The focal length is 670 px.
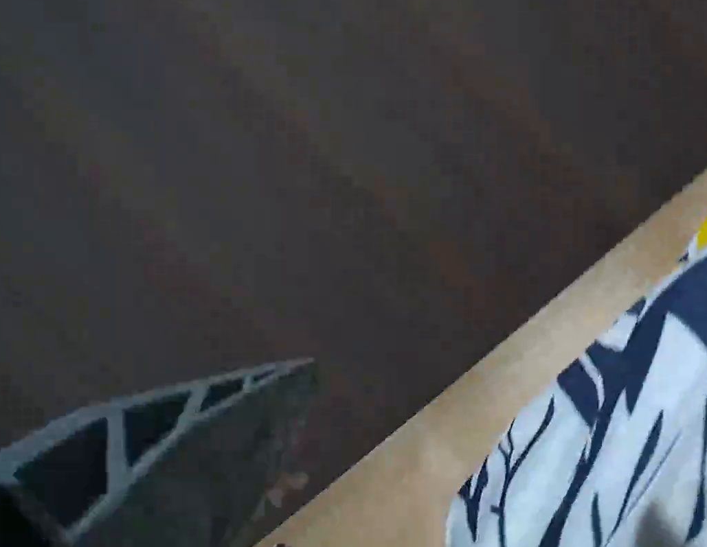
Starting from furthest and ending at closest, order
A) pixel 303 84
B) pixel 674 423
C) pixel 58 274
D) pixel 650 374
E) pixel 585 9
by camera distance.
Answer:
pixel 58 274 → pixel 303 84 → pixel 585 9 → pixel 650 374 → pixel 674 423

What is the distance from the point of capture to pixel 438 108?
83.8 cm

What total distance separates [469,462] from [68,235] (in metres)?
0.81

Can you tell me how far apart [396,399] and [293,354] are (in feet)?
0.54

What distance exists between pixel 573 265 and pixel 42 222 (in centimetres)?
74.0

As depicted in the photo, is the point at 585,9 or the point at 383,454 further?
the point at 585,9

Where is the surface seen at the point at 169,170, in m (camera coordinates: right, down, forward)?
(-0.246, -0.133, 0.935)

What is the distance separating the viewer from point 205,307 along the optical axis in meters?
1.01

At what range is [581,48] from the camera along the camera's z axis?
776mm

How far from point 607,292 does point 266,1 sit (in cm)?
63.3

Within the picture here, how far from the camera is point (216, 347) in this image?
1.04 m

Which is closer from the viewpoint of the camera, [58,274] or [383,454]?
[383,454]

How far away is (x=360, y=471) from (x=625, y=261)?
0.22 m

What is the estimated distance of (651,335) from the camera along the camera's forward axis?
7.06 inches

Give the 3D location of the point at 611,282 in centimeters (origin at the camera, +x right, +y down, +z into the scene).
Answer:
(13.8, 0.8, 35.2)

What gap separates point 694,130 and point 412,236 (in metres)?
0.41

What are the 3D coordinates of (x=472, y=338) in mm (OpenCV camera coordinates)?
(162, 97, 971)

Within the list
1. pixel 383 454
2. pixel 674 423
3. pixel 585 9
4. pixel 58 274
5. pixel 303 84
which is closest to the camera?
pixel 674 423

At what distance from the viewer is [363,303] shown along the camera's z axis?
97.3cm

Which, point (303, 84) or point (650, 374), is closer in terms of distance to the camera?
point (650, 374)

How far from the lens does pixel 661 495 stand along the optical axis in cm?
13.9

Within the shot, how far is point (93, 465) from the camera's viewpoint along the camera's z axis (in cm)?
8.4

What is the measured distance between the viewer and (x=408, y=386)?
101.8cm
